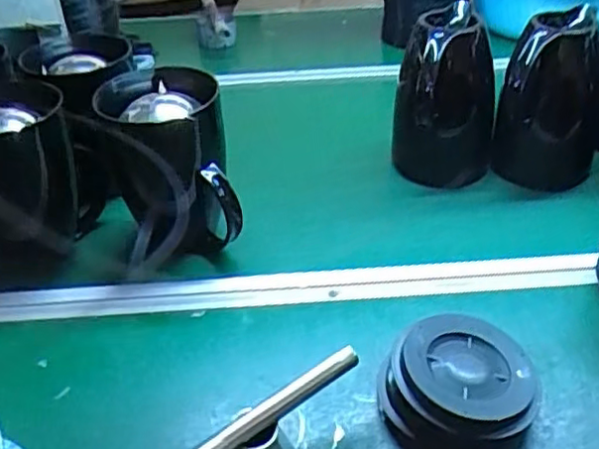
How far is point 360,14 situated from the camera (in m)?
1.51

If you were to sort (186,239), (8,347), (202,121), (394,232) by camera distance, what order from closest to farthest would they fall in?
(8,347), (202,121), (186,239), (394,232)

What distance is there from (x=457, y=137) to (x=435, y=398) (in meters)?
0.45

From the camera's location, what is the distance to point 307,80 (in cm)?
114.7

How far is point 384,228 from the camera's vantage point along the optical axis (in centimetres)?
91.6

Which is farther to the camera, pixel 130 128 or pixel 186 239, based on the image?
pixel 186 239

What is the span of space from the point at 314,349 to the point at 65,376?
0.23 metres

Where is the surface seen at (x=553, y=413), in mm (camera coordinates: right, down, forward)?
(216, 160, 565)

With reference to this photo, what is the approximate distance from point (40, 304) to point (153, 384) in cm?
17.3

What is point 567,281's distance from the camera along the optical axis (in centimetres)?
71.2

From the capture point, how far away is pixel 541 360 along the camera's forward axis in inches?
24.04

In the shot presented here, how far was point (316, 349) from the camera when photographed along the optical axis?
63.4 centimetres

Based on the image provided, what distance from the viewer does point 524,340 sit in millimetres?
628

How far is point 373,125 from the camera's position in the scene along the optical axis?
123.2 cm

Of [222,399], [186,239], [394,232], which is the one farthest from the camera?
[394,232]

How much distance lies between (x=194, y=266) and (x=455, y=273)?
0.957ft

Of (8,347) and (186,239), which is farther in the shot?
(186,239)

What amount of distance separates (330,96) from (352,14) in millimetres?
409

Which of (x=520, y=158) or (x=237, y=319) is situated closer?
(x=237, y=319)

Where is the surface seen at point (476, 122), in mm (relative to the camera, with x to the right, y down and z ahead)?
(239, -138, 883)

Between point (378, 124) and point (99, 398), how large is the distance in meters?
0.79

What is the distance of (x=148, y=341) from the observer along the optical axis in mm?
659

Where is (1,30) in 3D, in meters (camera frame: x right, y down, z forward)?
(-0.520, -0.340, 1.149)
